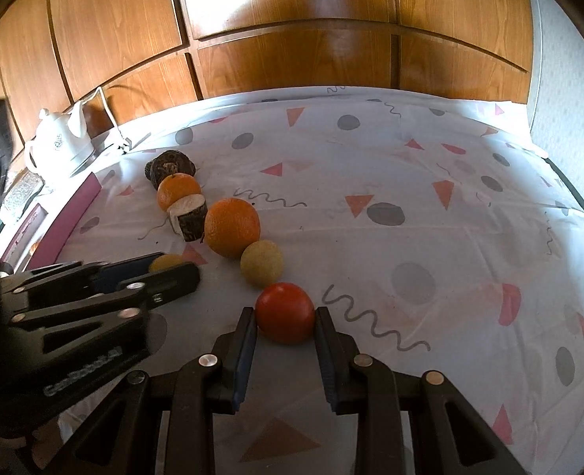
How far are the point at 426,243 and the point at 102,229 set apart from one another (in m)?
0.296

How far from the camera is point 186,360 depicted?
0.357ft

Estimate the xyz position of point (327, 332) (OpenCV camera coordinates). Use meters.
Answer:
(0.015, 0.039, 0.096)

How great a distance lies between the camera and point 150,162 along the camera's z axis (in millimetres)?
239

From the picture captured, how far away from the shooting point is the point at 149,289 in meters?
0.103

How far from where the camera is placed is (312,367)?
0.105 metres

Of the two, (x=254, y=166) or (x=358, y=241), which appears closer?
(x=358, y=241)

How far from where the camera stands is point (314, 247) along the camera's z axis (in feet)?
0.529

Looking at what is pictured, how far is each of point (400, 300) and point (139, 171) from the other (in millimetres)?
333

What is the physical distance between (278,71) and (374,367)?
0.472 meters

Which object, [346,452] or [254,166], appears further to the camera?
[254,166]

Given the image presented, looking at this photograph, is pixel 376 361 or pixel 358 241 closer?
pixel 376 361

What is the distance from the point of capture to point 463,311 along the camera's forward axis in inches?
4.50

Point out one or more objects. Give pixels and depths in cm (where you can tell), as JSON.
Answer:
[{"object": "white cloth", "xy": [408, 195], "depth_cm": 19.3}, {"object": "stem", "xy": [190, 219], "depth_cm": 16.6}, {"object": "large orange", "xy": [231, 227], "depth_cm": 14.3}, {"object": "white kettle", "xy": [59, 143]}, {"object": "red fruit", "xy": [285, 318], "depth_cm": 10.9}]

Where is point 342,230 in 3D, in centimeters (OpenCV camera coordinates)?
(3.6, -0.5, 17.0)

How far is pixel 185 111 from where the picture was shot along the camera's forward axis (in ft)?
1.323

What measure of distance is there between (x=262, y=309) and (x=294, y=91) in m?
0.409

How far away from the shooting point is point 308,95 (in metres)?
0.387
